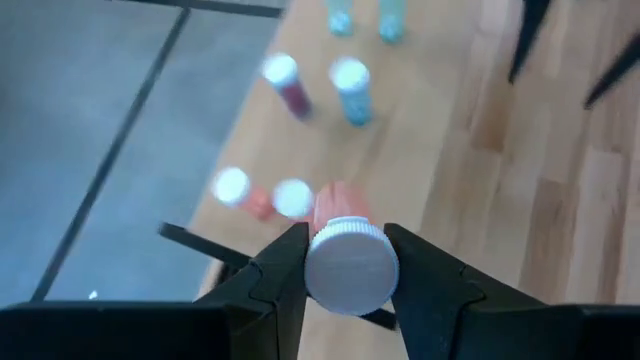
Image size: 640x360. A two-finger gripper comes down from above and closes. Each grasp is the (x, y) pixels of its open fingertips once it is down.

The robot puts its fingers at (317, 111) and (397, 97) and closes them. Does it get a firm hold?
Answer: Yes

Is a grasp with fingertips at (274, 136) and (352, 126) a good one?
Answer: No

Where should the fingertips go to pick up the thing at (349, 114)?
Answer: [[327, 105], [384, 89]]

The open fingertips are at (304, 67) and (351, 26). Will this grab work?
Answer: No

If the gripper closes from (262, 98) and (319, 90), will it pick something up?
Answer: Yes

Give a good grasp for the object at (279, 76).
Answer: [[267, 103], [315, 76]]

